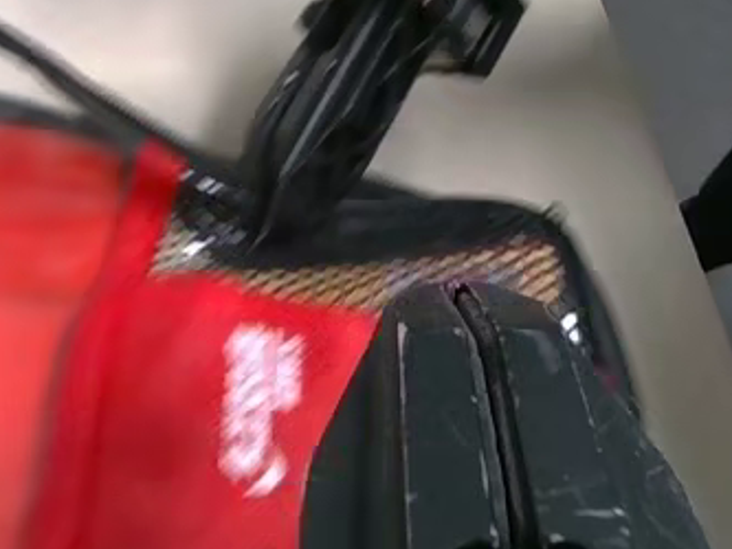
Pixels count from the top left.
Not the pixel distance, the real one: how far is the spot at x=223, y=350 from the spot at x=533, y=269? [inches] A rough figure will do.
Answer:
It comes to 4 in.
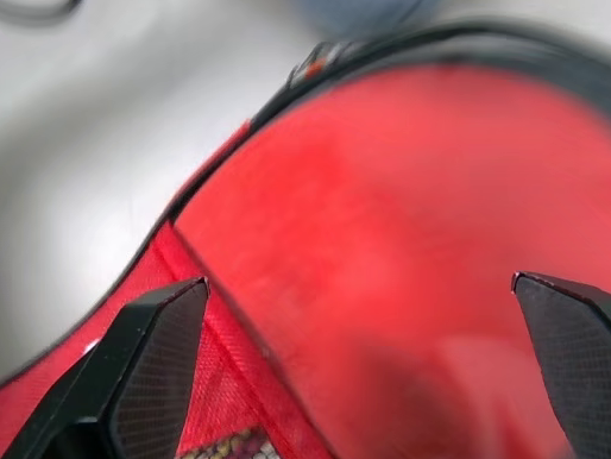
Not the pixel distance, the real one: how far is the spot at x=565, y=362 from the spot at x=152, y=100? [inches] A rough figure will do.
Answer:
It comes to 9 in.
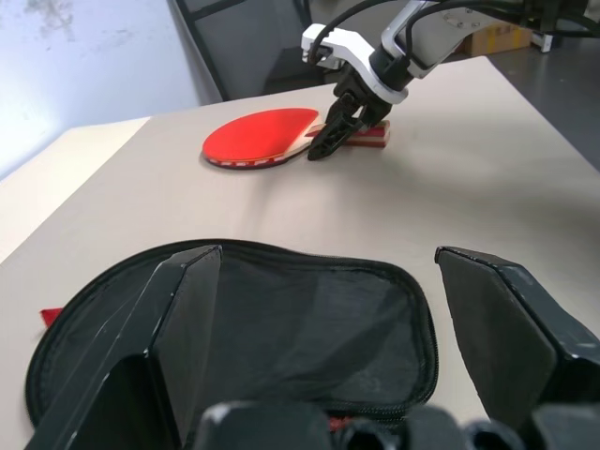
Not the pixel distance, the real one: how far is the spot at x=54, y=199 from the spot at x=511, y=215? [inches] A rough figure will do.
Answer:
It comes to 23 in.
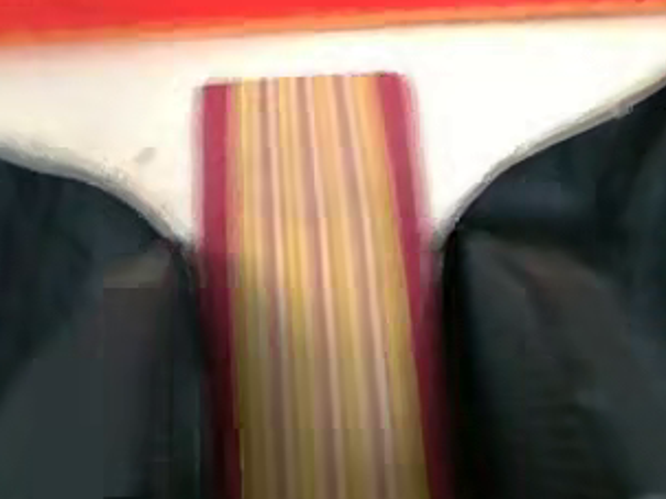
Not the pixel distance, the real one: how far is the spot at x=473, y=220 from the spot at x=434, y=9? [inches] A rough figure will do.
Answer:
It comes to 1 in.
